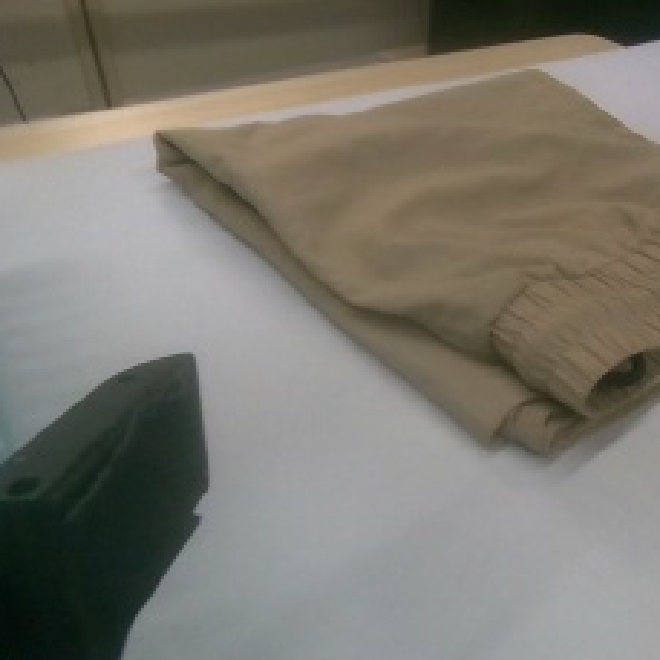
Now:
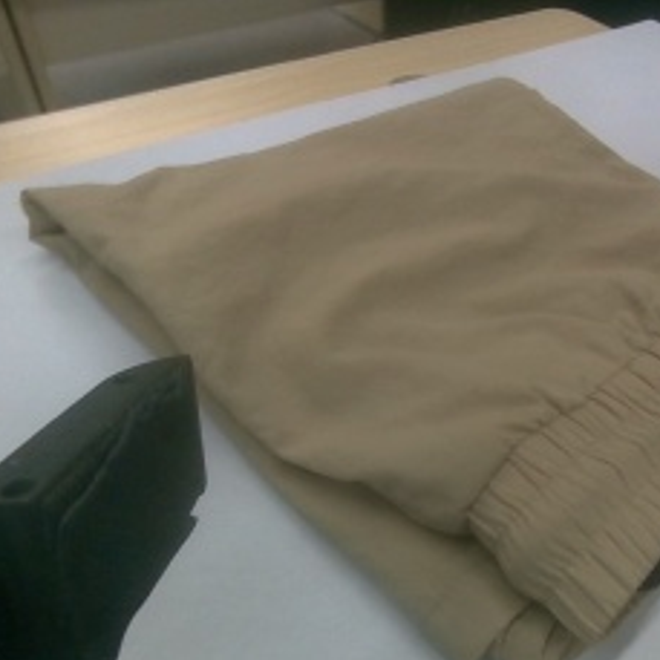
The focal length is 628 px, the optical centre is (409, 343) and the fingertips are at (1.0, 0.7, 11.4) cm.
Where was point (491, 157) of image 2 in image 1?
[518, 122]
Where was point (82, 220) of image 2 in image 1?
[202, 146]
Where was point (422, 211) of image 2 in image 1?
[461, 155]
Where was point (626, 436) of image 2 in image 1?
[616, 295]
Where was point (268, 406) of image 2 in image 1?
[341, 270]
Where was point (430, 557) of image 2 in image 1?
[462, 367]
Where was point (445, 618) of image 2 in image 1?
[470, 402]
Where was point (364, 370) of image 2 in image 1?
[416, 247]
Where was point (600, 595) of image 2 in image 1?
[585, 368]
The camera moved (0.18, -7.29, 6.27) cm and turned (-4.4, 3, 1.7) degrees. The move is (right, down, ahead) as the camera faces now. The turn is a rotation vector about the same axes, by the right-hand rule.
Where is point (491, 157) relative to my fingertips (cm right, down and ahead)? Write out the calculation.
In image 1: (518, 122)
Lens distortion: small
With the camera's turn undone = (518, 122) rotated by (4.4, -3, -1.7) degrees = (480, 65)
Parallax in y = 65 - 157 = -92 px
Pixels from centre = 65 - 343 = -278 px
Depth = (focal length * move down - pixels from centre * move ahead) / parallax = (628 * (-7.29) - (-278) * 6.27) / (-92) = (-4578.12 - (-1743.06)) / (-92) = -2835.06 / (-92) = 30.8 cm
Right of the camera = (x - centre x) * depth / focal length = (491 - 409) * 30.8 / 628 = 4.0 cm
Down from the camera = (y - centre y) * depth / focal length = (157 - 343) * 30.8 / 628 = -9.1 cm
From the fingertips = (right, down, depth) - fingertips = (4.0, -9.1, 30.8) - (1.0, 0.7, 11.4) = (3.0, -9.8, 19.4) cm
Between the fingers? no
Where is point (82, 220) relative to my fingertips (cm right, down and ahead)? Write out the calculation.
In image 1: (202, 146)
Lens distortion: small
With the camera's turn undone = (202, 146) rotated by (4.4, -3, -1.7) degrees = (152, 94)
Parallax in y = 94 - 220 = -126 px
Pixels from centre = 94 - 343 = -249 px
Depth = (focal length * move down - pixels from centre * move ahead) / parallax = (628 * (-7.29) - (-249) * 6.27) / (-126) = (-4578.12 - (-1561.23)) / (-126) = -3016.89 / (-126) = 23.9 cm
Right of the camera = (x - centre x) * depth / focal length = (82 - 409) * 23.9 / 628 = -12.4 cm
Down from the camera = (y - centre y) * depth / focal length = (220 - 343) * 23.9 / 628 = -4.7 cm
From the fingertips = (right, down, depth) - fingertips = (-12.4, -4.7, 23.9) - (1.0, 0.7, 11.4) = (-13.4, -5.4, 12.5) cm
Between the fingers? no
